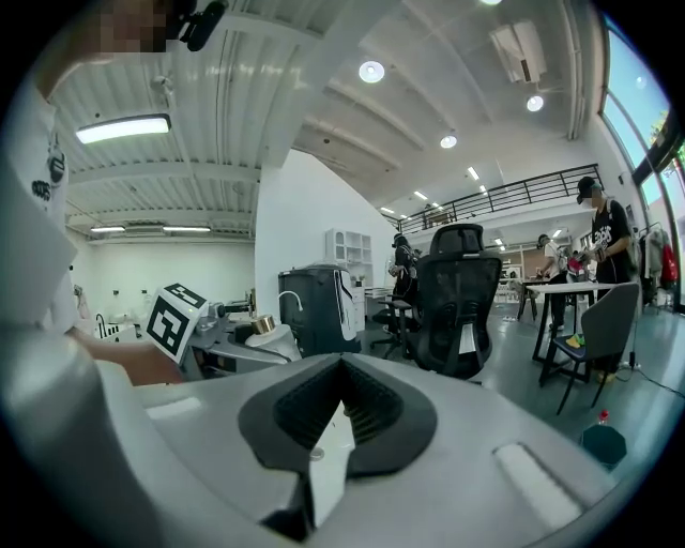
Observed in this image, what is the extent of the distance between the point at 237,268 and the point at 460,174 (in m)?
7.773

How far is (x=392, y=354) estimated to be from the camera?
167.1cm

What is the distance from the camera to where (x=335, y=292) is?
1535 millimetres

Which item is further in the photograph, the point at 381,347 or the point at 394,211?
the point at 394,211

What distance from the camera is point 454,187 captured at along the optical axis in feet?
15.196

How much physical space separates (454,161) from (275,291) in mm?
6504

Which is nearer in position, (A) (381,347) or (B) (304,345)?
(B) (304,345)

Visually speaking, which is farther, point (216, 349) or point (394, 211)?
point (394, 211)

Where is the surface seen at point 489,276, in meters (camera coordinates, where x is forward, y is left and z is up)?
(0.673, -0.768, -0.009)

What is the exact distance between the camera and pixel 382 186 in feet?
20.511

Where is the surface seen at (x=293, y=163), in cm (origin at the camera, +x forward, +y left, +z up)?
(271.2, 95.2, 218.1)

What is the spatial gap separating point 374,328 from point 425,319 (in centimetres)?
199.7

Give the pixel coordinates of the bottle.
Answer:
[258,324]

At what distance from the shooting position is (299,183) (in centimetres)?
271.5

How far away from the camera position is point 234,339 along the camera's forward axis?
0.626 ft

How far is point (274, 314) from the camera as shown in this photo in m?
1.634

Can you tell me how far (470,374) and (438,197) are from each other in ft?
20.844

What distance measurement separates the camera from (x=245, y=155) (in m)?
1.634
